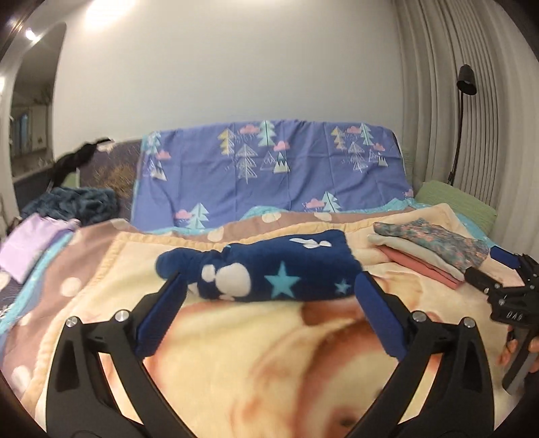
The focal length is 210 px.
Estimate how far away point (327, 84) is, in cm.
103.0
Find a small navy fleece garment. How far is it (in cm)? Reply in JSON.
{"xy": [296, 267], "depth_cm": 29.7}
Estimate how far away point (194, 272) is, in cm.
31.4
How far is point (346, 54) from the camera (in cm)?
97.1
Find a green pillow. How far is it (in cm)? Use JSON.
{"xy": [433, 192], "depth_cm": 90.7}
